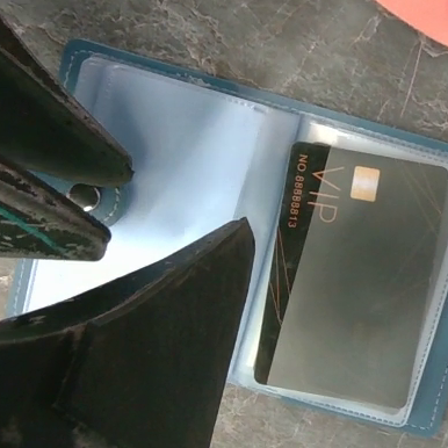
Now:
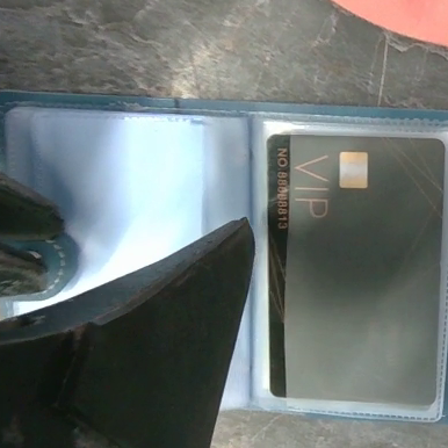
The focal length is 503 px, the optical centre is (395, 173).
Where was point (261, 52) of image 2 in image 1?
[307, 41]
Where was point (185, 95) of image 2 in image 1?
[232, 71]
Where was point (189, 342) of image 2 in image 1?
on the gripper
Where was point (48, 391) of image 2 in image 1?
on the gripper
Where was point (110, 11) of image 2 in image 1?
out of view
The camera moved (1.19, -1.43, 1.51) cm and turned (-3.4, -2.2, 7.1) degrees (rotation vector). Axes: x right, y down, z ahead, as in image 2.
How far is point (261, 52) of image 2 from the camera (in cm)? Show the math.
Match in image 1: (307, 41)
Lens distortion: small
With the camera's turn undone = (307, 41) rotated by (3.4, 2.2, -7.1) degrees = (308, 21)
Shift in x = 308 - 261 = 47 px
Pixels from centre = 308 - 395 = -87 px
Depth = (focal length × move right - pixels from centre × move ahead) / shift = (503 × 1.19 - (-87) × 1.51) / 47 = (598.57 - (-131.37)) / 47 = 729.94 / 47 = 15.5 cm
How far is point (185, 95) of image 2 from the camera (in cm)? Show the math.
Match in image 1: (232, 71)
Lens distortion: small
With the camera's turn undone = (232, 71) rotated by (3.4, 2.2, -7.1) degrees = (238, 61)
Shift in x = 238 - 185 = 53 px
Pixels from centre = 238 - 395 = -157 px
Depth = (focal length × move right - pixels from centre × move ahead) / shift = (503 × 1.19 - (-157) × 1.51) / 53 = (598.57 - (-237.07)) / 53 = 835.64 / 53 = 15.8 cm
